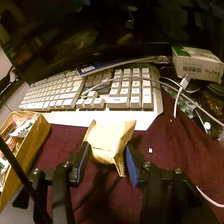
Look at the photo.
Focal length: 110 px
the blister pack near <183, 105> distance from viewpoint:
158 millimeters
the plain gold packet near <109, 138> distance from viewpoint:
113 millimeters
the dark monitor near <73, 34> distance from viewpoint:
193 millimeters
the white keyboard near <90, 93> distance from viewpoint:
203 millimeters
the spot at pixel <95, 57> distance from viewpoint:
242 millimeters
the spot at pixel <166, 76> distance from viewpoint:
208 millimeters
